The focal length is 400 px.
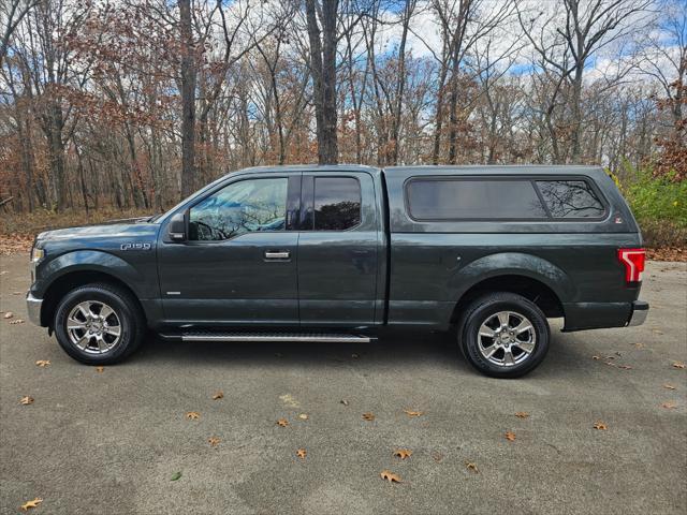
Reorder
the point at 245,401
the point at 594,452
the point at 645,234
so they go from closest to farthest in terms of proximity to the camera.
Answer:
the point at 594,452
the point at 245,401
the point at 645,234

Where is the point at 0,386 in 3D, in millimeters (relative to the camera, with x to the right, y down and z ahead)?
(-3082, 1163, 3631)

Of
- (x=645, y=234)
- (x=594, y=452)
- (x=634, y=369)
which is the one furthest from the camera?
(x=645, y=234)

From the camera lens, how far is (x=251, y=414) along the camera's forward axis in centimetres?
321

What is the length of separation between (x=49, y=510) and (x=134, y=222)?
9.29 feet

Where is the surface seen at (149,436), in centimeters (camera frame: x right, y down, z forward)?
(-140, 129, 291)

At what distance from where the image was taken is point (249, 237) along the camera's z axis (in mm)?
3885

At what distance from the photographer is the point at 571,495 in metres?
2.37

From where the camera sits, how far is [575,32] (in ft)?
66.2

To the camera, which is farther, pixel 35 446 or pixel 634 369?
pixel 634 369

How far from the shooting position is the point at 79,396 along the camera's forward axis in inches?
136

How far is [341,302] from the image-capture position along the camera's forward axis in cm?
391

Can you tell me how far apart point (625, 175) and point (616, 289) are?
15.5 m

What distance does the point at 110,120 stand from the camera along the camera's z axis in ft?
41.9

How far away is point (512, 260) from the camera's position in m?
3.71

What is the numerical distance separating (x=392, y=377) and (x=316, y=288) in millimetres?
1123

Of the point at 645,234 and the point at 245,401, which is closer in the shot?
the point at 245,401

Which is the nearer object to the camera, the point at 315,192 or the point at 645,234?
the point at 315,192

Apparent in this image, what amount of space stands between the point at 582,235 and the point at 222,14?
62.8 feet

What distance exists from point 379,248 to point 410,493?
2049 mm

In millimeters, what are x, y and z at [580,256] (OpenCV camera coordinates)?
(2147, -5, 3664)

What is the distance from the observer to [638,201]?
13.2 m

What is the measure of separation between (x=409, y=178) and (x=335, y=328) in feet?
5.45
